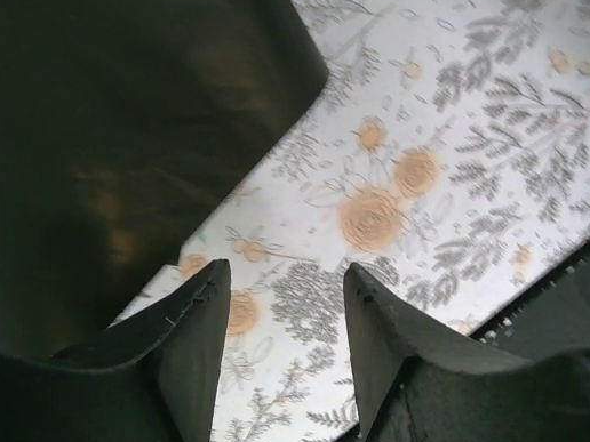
Which sits further from the lens, pixel (576, 216) or pixel (182, 96)?
Answer: pixel (576, 216)
distance camera pixel (202, 7)
Answer: 0.253 m
Guess how far pixel (23, 304) is from the lens.
Answer: 0.266 m
please estimate depth for pixel (92, 313)
Answer: 0.274 m
Which is farther from the spot the photo was taken from, pixel (363, 316) or pixel (461, 312)?
Answer: pixel (461, 312)
Q: distance between pixel (576, 216) and pixel (363, 316)?
Answer: 0.264 m
How much is the distance from pixel (202, 7) to pixel (92, 313)?
Answer: 0.196 m
